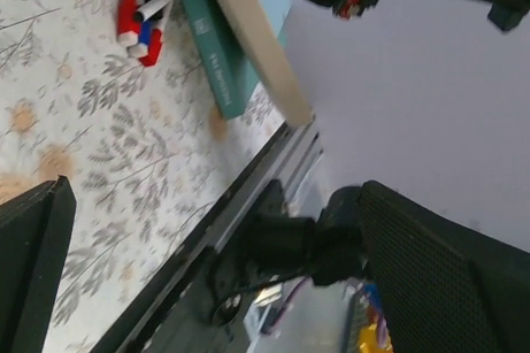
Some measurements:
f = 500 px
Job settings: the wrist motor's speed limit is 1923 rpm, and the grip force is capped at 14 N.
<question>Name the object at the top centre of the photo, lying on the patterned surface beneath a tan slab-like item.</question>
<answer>It looks like a teal book.</answer>
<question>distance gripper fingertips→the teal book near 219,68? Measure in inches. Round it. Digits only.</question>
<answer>14</answer>
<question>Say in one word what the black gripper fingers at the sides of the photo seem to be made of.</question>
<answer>Plastic</answer>
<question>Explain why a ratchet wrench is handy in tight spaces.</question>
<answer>It can turn a fastener with short back-and-forth strokes without being lifted off and repositioned each time.</answer>
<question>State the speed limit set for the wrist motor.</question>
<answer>1923 rpm</answer>
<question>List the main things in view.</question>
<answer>Floral-patterned surface, teal book, tan slab-like item, red, white and blue marker-like items, black gripper fingers, dark equipment, pale wall</answer>
